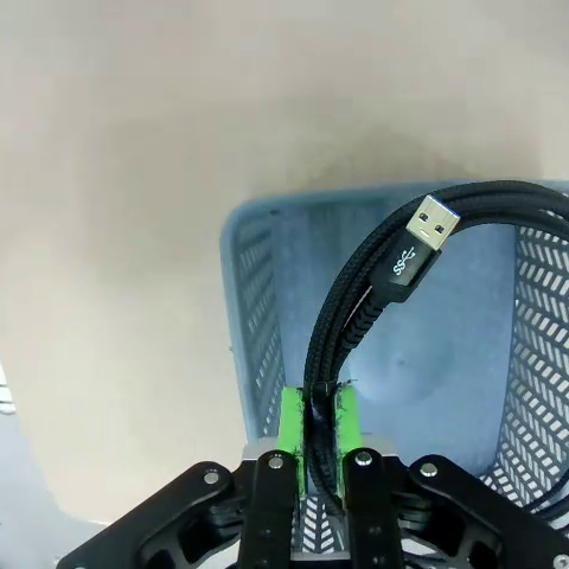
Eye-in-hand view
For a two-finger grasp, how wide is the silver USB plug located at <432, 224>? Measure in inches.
0.4
